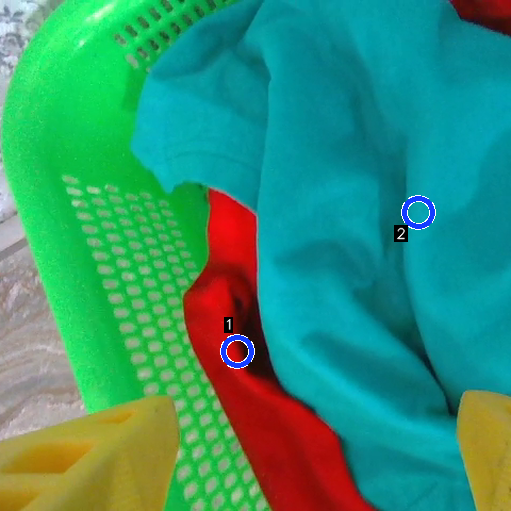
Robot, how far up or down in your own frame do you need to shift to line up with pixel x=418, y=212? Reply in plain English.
Moving 2.4 cm up aligns it.
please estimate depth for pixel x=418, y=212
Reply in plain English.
Close to 14.4 cm.
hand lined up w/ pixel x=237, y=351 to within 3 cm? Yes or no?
no
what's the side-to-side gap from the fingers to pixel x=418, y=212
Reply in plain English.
Should be 3.6 cm to the right.
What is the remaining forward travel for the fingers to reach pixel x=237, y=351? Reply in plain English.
Something like 8.0 cm.
